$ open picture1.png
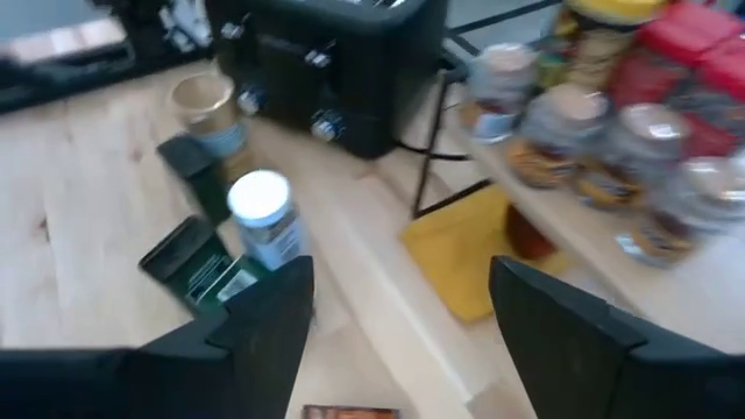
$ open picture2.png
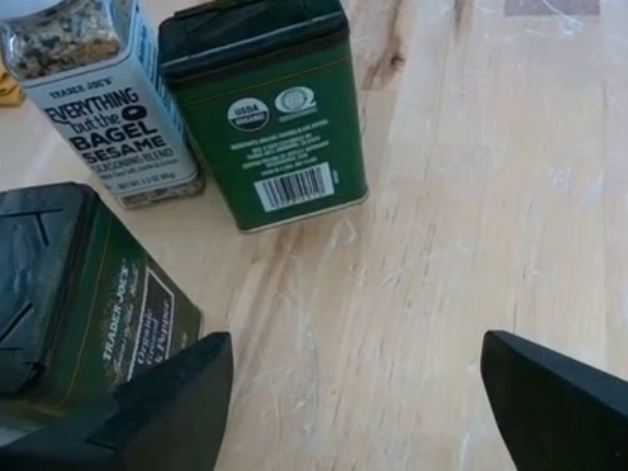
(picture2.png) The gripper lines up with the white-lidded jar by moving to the left.
